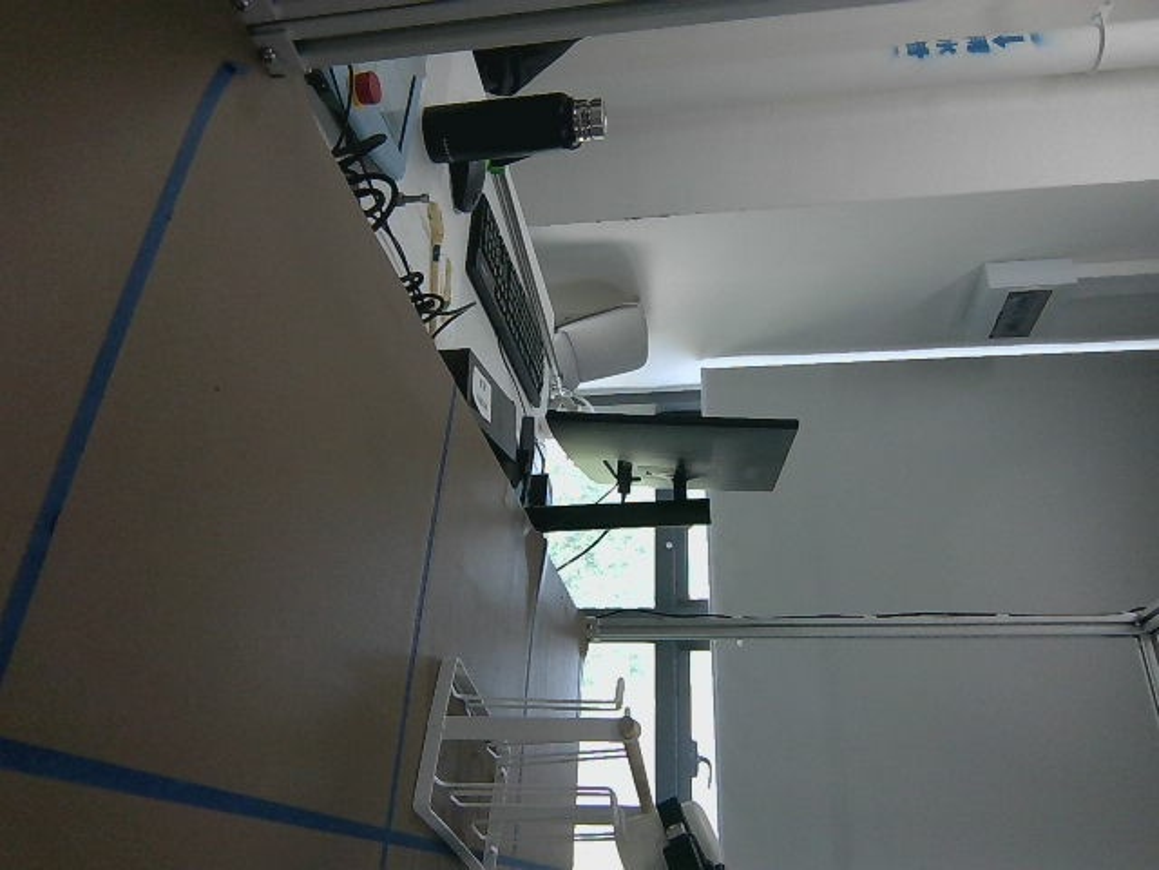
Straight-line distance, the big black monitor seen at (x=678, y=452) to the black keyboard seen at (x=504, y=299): 0.399 m.
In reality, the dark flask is 0.070 m wide.
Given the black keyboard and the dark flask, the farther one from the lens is the black keyboard.
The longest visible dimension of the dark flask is 0.227 m.
